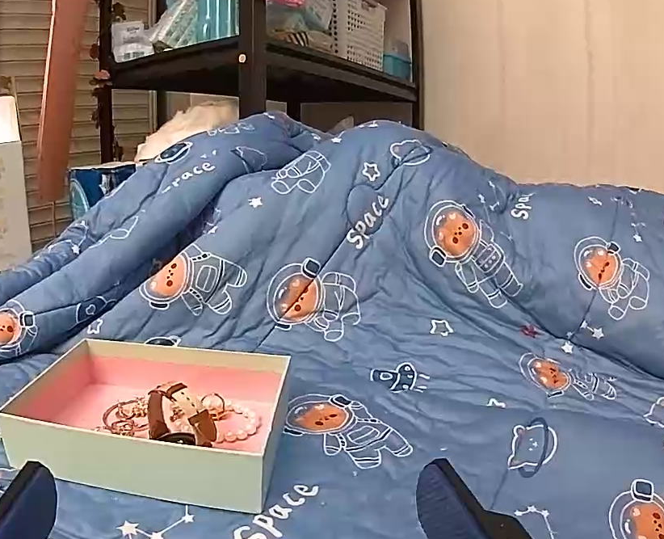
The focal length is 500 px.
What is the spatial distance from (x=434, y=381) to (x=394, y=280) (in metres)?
0.133

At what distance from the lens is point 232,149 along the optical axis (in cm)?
65.6

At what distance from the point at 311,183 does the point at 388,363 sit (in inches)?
8.47

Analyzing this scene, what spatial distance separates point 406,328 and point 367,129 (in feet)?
0.837

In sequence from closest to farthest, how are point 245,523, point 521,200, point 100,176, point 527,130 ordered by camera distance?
point 245,523 < point 521,200 < point 100,176 < point 527,130

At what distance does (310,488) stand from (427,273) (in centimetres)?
31.8

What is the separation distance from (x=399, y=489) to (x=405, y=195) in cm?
35.2

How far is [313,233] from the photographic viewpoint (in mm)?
549

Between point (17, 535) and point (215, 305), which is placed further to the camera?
point (215, 305)

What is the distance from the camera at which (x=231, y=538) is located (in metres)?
0.265

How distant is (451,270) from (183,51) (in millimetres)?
702

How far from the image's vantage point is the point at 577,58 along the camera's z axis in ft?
3.934

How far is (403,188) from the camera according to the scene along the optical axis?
582 millimetres

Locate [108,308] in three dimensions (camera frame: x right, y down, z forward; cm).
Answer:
(-25.1, 4.1, 52.0)

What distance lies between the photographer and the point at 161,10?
6.190ft

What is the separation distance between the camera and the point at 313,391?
459 millimetres

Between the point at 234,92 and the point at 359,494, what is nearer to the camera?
the point at 359,494

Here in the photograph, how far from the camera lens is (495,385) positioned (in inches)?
19.07

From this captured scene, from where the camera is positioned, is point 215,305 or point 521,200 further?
point 521,200

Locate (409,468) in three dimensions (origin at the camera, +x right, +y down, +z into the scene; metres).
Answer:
(0.063, 0.147, 0.352)

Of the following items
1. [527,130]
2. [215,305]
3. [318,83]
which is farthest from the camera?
[527,130]

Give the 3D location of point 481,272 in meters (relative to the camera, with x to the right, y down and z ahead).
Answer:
(0.177, 0.001, 0.568)

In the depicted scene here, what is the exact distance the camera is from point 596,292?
20.69 inches
